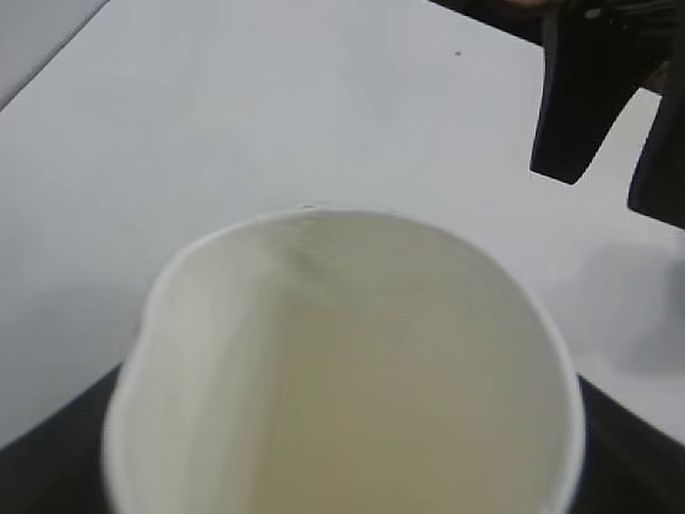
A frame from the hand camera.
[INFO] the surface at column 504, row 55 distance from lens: 0.650 m
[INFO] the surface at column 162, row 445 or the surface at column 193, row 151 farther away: the surface at column 193, row 151
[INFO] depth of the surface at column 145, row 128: 0.482 m
